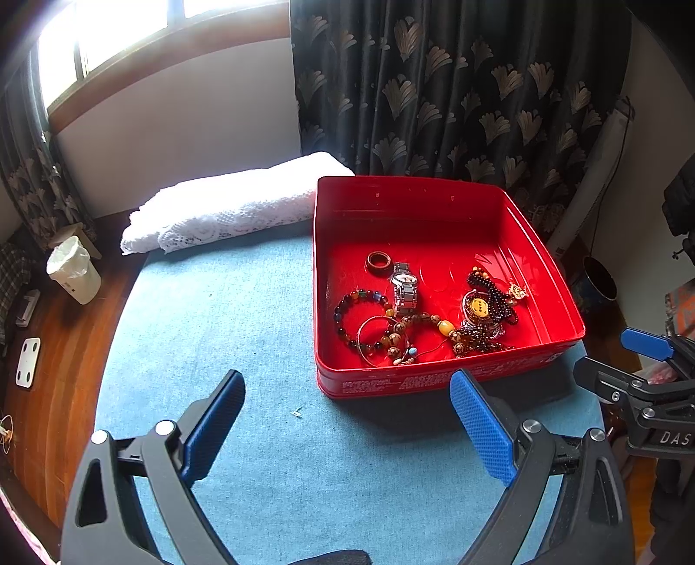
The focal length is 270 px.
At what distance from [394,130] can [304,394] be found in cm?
79.1

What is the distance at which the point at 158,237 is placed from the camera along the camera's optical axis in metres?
0.275

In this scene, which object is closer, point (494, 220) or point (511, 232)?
point (511, 232)

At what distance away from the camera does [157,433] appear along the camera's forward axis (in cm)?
5.7

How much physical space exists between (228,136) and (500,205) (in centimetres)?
94.2

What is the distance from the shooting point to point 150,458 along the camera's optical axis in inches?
1.84

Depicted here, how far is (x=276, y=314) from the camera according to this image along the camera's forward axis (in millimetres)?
254

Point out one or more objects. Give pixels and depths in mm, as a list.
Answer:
- blue-covered desk [243,330]: 242 mm
- red tin [435,209]: 331 mm

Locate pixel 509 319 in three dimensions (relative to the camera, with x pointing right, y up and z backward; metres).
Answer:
(0.171, -0.026, -0.244)

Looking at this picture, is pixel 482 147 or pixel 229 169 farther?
pixel 229 169

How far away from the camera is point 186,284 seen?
27.2 centimetres

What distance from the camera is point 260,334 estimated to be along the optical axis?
24.1cm

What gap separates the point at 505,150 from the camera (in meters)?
0.750

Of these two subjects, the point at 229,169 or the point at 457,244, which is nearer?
the point at 457,244

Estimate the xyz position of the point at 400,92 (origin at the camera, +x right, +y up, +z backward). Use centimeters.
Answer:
(15.3, 58.9, -59.8)

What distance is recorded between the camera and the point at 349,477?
0.562 ft

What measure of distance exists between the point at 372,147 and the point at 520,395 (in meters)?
0.764

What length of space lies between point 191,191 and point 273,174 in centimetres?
13.1
